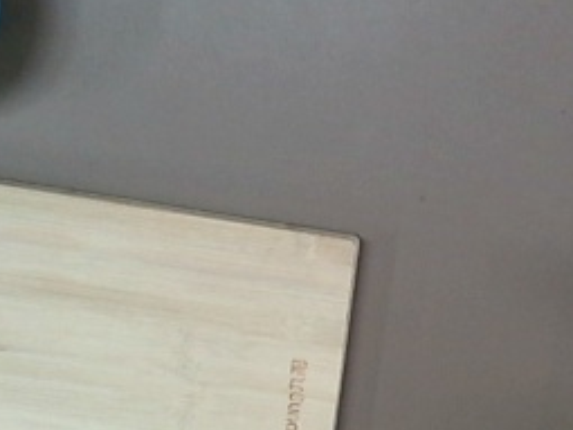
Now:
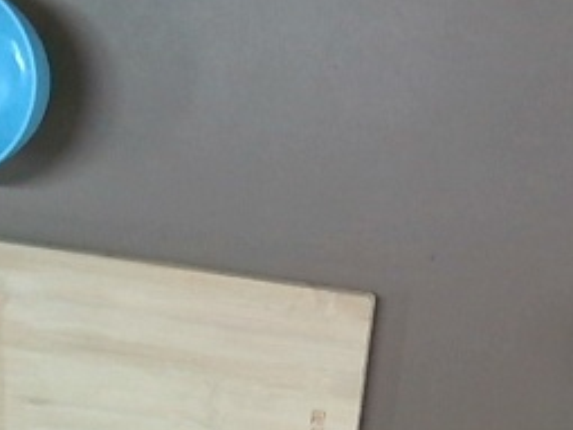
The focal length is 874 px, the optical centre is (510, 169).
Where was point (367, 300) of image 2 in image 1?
[350, 244]
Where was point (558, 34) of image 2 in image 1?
out of view
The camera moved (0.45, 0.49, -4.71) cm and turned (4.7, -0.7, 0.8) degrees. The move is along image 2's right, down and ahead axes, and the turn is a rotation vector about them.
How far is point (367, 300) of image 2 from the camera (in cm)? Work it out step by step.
In image 1: (350, 244)
Lens distortion: small
With the camera's turn undone = (350, 244) rotated by (-4.7, 0.7, -0.8) degrees = (361, 319)
Disparity in y = 319 − 300 = 19 px
Pixels from centre = 319 − 169 = 150 px
Depth = (focal length × move down − pixels from centre × move ahead) / disparity = (874 × 0.49 − 150 × (-4.71)) / 19 = (428.26 − (-706.5)) / 19 = 1134.76 / 19 = 59.7 cm
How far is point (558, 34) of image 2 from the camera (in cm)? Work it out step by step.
In image 1: out of view, so can't triangulate
Depth by eye ≈ 59.5 cm
